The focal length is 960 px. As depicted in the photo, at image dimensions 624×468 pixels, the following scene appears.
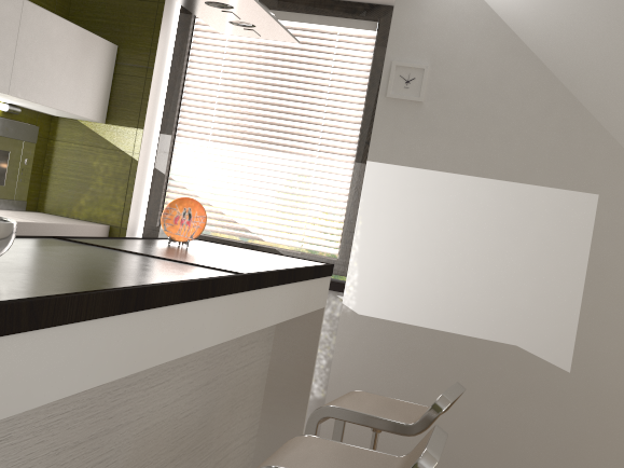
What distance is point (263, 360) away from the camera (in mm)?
4196

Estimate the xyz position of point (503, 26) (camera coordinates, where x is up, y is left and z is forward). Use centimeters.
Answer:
(100, -91, 466)

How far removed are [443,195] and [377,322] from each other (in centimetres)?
70

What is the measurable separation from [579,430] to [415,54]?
6.40ft

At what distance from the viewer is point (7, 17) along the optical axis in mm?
4010

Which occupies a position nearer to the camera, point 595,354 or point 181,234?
point 181,234

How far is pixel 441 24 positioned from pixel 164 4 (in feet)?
4.92

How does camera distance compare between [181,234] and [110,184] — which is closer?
[181,234]

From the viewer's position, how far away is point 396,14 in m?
4.77

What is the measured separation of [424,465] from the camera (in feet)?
7.25

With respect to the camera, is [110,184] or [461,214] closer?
[461,214]

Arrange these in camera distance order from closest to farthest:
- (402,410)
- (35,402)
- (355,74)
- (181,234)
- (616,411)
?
1. (35,402)
2. (402,410)
3. (181,234)
4. (616,411)
5. (355,74)

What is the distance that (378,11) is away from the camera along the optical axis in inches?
199

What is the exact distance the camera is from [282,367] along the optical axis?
4.31m

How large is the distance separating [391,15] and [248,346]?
2.09m

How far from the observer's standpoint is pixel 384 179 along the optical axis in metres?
4.77

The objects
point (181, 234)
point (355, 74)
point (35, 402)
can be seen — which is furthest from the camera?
point (355, 74)

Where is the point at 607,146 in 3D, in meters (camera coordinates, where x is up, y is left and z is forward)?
(0.41, -1.37, 4.57)

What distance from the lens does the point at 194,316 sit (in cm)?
242

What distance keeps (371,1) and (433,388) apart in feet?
6.59

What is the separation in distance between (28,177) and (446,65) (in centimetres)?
228

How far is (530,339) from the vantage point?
182 inches

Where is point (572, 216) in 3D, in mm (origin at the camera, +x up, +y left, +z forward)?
(84, -1216, 4595)
